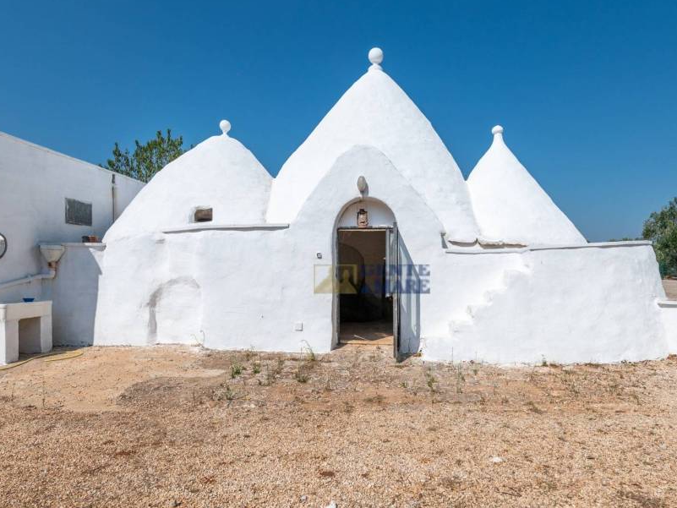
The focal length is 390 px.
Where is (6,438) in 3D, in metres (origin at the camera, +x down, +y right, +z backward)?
(1.94, -3.43, -4.25)

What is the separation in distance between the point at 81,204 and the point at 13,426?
737 cm

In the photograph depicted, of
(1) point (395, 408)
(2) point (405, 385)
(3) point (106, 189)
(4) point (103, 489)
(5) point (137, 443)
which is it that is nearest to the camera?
(4) point (103, 489)

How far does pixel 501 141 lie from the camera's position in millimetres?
10796

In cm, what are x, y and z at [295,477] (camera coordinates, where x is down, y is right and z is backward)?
(187, -35, -315)

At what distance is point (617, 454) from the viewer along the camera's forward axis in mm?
3281

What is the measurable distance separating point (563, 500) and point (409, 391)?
9.31 feet

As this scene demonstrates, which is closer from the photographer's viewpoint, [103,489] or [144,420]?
[103,489]

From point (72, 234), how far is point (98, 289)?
1912mm

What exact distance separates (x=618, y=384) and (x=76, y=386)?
8.14 metres

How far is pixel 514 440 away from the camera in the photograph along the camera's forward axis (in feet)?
12.0

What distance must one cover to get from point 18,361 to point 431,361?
7.81 metres

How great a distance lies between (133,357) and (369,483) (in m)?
6.62

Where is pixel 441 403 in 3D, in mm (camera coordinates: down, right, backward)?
(1963, 1362, -4846)

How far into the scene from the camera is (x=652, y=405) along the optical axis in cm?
445

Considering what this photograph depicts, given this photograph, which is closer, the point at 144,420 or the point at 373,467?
the point at 373,467

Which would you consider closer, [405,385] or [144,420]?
[144,420]

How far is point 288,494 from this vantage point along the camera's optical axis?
291 cm

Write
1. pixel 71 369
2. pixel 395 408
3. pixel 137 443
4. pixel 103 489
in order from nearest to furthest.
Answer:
1. pixel 103 489
2. pixel 137 443
3. pixel 395 408
4. pixel 71 369

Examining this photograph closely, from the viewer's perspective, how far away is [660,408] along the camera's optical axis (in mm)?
4332

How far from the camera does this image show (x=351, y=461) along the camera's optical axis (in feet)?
11.2

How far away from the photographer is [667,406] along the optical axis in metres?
4.40

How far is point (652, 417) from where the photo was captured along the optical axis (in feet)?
13.5
